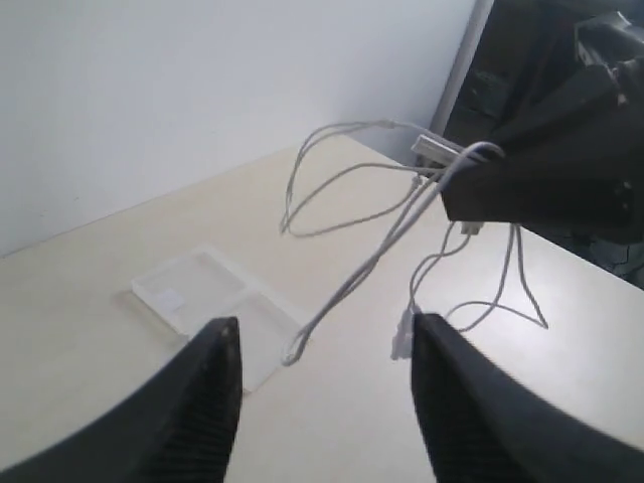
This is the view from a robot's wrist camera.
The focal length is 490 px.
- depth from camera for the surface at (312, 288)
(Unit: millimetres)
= 614
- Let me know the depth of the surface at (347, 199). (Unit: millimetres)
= 801
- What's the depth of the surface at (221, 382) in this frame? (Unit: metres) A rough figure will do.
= 0.10
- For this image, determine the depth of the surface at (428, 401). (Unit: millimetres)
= 106
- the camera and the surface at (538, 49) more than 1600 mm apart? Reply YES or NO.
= YES
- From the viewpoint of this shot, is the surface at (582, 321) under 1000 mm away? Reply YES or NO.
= YES
